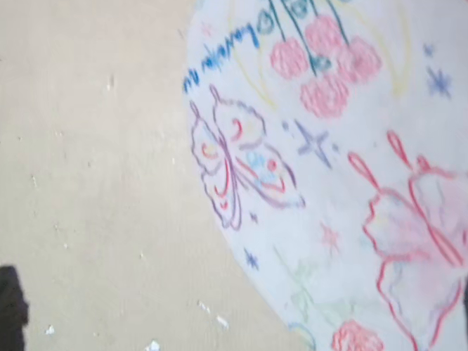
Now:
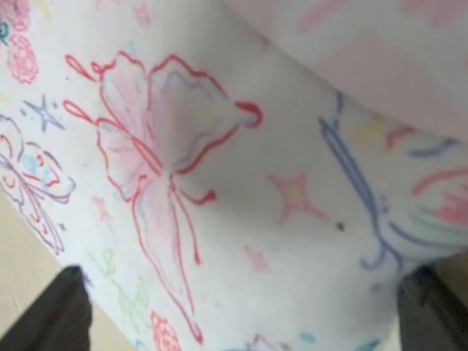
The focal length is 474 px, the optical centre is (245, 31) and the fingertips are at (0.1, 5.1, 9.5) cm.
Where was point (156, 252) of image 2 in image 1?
[400, 298]
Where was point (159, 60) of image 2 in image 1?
out of view
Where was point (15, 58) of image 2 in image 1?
[317, 90]
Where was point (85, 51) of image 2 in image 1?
[420, 145]
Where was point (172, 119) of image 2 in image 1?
out of view
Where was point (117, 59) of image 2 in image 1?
[459, 175]
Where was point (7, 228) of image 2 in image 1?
[163, 173]
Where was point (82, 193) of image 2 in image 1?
[309, 214]
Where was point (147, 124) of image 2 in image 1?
[463, 232]
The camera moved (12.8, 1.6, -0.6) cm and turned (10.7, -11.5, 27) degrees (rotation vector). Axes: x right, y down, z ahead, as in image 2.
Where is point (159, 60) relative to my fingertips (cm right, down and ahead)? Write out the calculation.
Match in image 1: out of view, so can't triangulate
Depth ≈ 10.8 cm
Right of the camera = (x − centre x) × depth / focal length = (159 − 245) × 10.8 / 474 = -2.0 cm
Down from the camera = (y − centre y) × depth / focal length = (60 − 31) × 10.8 / 474 = 0.7 cm
From the fingertips = (right, down, depth) − fingertips = (-2.0, 0.7, 10.8) − (0.1, 5.1, 9.5) = (-2.1, -4.4, 1.3) cm
If I closed now, would that point be between the fingertips? no
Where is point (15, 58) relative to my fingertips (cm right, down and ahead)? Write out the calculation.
Match in image 1: (317, 90)
Lens distortion: small
With the camera's turn undone = (317, 90) rotated by (-10.7, 11.5, -27) degrees = (463, 119)
Shift in x = 463 − 15 = 448 px
Pixels from centre = 463 − 245 = 218 px
Depth = (focal length × move right − pixels from centre × move ahead) / shift = (474 × 12.8 − 218 × (-0.6)) / 448 = (6067.2 − (-130.8)) / 448 = 6198 / 448 = 13.8 cm
Right of the camera = (x − centre x) × depth / focal length = (15 − 245) × 13.8 / 474 = -6.7 cm
Down from the camera = (y − centre y) × depth / focal length = (58 − 31) × 13.8 / 474 = 0.8 cm
From the fingertips = (right, down, depth) − fingertips = (-6.7, 0.8, 13.8) − (0.1, 5.1, 9.5) = (-6.8, -4.3, 4.3) cm
If I closed now, would that point be between the fingertips? no
